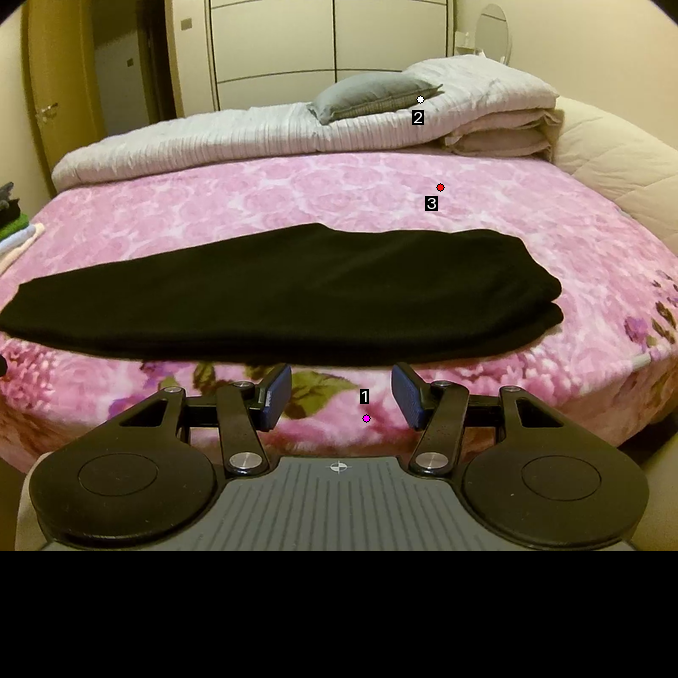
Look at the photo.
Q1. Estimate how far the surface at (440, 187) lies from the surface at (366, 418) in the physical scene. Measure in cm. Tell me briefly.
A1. 57 cm

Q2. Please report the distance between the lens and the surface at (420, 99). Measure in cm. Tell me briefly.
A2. It's roughly 80 cm from the lens.

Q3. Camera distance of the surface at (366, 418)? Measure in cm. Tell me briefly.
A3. I'd say 25 cm.

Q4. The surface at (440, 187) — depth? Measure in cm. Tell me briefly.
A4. The surface at (440, 187) sits about 65 cm away.

